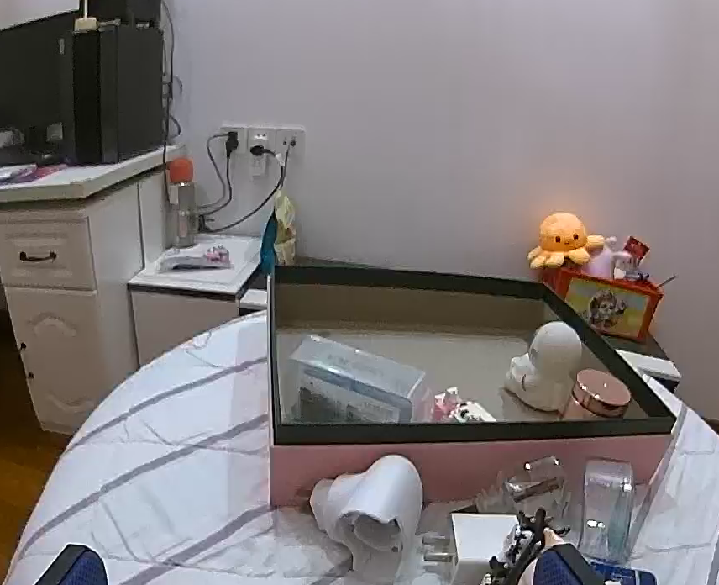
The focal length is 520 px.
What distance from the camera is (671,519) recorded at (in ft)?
0.966

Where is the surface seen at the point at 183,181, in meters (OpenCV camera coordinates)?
(-0.487, -0.329, 1.396)

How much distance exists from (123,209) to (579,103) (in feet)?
4.122

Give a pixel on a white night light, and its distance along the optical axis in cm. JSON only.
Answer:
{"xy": [370, 509], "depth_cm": 22.6}

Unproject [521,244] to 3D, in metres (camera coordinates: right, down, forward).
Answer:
(0.481, -0.157, 1.499)

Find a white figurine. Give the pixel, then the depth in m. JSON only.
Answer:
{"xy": [545, 366], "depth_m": 0.380}

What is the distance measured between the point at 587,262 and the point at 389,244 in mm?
576

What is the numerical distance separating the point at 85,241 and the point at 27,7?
1.065 meters

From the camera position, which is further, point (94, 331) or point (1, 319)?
point (1, 319)

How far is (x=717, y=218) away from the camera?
137.9cm

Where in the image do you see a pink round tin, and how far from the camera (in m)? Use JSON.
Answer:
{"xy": [600, 393], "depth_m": 0.332}

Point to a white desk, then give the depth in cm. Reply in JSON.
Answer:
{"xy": [8, 200], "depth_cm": 99.9}

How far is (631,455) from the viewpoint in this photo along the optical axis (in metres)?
0.313

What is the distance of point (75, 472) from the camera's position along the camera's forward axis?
274mm

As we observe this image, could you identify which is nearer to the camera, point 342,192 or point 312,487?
point 312,487

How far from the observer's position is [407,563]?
9.82 inches

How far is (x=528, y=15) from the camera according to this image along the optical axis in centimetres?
125.2

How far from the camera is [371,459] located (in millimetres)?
275

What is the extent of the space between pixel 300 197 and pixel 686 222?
1.208m

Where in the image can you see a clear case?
[352, 380]

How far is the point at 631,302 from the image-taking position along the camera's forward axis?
1.300 metres

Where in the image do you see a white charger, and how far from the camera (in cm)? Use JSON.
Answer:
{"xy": [474, 544], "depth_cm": 24.5}

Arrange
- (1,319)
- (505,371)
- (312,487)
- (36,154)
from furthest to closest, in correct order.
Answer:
(1,319), (36,154), (505,371), (312,487)
